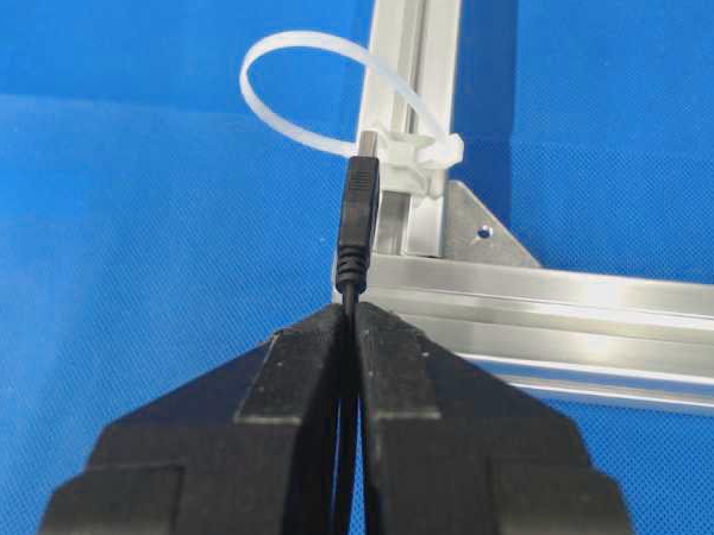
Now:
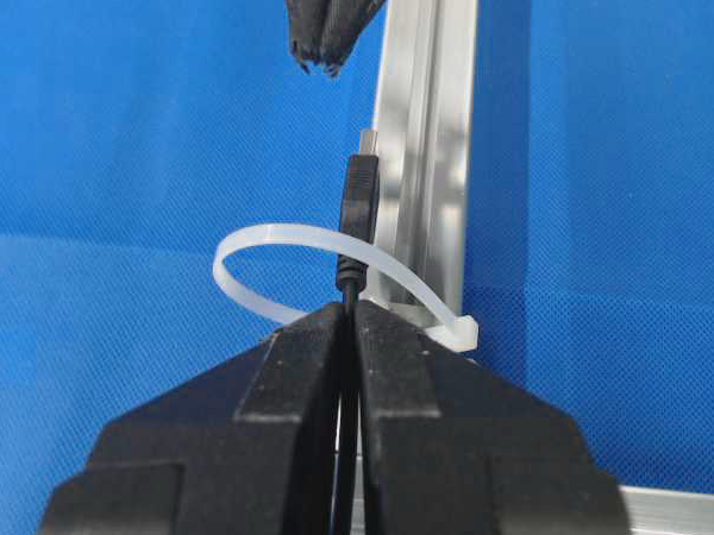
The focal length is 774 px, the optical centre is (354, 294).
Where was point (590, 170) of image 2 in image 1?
[571, 43]
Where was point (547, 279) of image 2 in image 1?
[530, 133]
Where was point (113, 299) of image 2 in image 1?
[149, 152]
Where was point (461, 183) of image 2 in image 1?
[452, 38]
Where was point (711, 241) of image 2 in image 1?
[676, 100]
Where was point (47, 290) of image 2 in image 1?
[90, 146]
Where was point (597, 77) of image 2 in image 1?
out of view
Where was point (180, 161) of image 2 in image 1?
[205, 39]
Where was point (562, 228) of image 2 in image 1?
[544, 91]
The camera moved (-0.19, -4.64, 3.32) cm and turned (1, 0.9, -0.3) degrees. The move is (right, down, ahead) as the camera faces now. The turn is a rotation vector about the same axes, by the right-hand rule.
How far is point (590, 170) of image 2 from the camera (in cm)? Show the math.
Same point in image 1: (571, 43)
Lens distortion: small
Without the rotation = (571, 43) rotated by (-1, -0.9, 0.3) degrees = (558, 60)
Disparity in y = 60 - 170 = -110 px
Pixels from centre = 60 - 294 = -234 px
Depth = (focal length * move down - pixels from centre * move ahead) / disparity = (774 * (-4.64) - (-234) * 3.32) / (-110) = (-3591.36 - (-776.88)) / (-110) = -2814.48 / (-110) = 25.6 cm
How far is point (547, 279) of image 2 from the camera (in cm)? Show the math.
Same point in image 1: (530, 133)
Lens distortion: small
Without the rotation = (530, 133) rotated by (-1, -0.9, 0.3) degrees = (517, 148)
Disparity in y = 148 - 279 = -131 px
Pixels from centre = 148 - 294 = -146 px
Depth = (focal length * move down - pixels from centre * move ahead) / disparity = (774 * (-4.64) - (-146) * 3.32) / (-131) = (-3591.36 - (-484.72)) / (-131) = -3106.64 / (-131) = 23.7 cm
